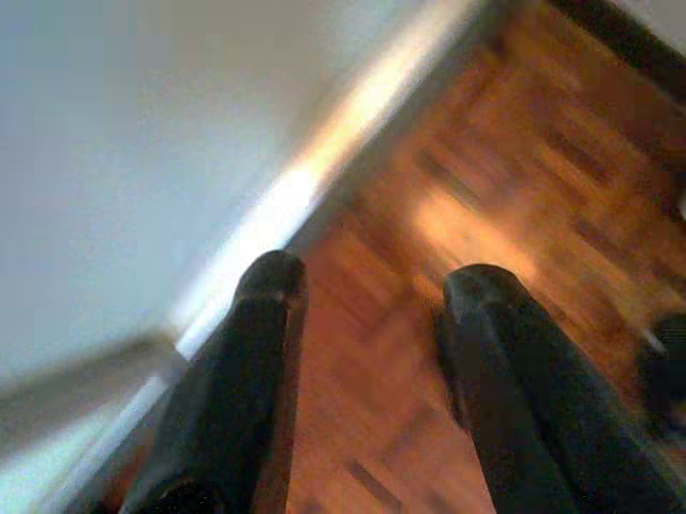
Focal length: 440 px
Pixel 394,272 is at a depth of 69 centimetres.
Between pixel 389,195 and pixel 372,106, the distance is 16 centimetres.
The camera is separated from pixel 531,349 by 7 centimetres.
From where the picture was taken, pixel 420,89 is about 60 centimetres away.
